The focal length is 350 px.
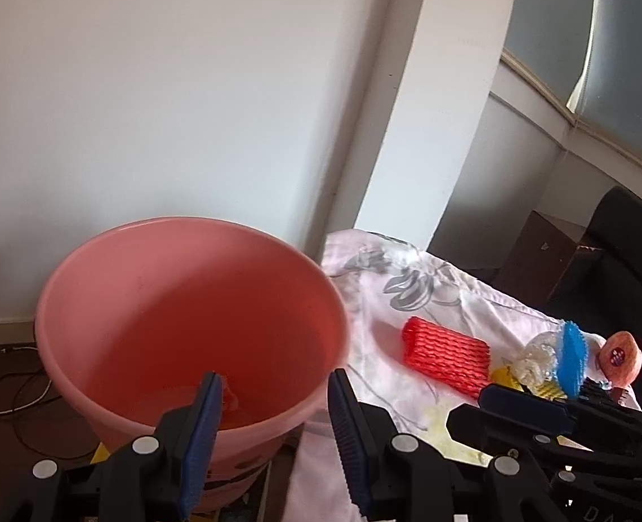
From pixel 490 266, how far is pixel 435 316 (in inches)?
61.49

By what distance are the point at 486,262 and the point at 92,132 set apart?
1740 millimetres

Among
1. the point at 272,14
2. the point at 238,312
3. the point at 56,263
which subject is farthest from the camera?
the point at 56,263

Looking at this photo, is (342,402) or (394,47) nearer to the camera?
(342,402)

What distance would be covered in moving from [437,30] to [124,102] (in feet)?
2.03

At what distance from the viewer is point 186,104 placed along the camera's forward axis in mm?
566

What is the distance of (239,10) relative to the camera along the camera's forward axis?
500 millimetres

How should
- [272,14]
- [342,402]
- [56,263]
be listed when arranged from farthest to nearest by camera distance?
[56,263] → [272,14] → [342,402]

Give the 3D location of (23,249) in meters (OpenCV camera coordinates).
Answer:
(-0.621, -0.042, 0.534)

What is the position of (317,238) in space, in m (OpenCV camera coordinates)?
(-0.008, -0.059, 0.901)

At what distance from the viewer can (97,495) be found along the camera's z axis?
2.13 inches

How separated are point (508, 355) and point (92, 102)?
2.421ft

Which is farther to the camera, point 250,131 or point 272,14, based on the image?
point 250,131

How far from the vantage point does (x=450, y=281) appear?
0.42 m

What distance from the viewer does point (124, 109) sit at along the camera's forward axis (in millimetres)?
512

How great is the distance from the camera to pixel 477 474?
7.2 centimetres

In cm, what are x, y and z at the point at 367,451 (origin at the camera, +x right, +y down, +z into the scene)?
(1.3, 4.6, 7.6)

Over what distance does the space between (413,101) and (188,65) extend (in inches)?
17.33

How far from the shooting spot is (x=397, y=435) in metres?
0.08

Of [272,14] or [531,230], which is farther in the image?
[531,230]

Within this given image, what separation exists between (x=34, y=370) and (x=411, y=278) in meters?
0.83

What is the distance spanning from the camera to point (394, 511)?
2.58 inches

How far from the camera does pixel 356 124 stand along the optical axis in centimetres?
75.1
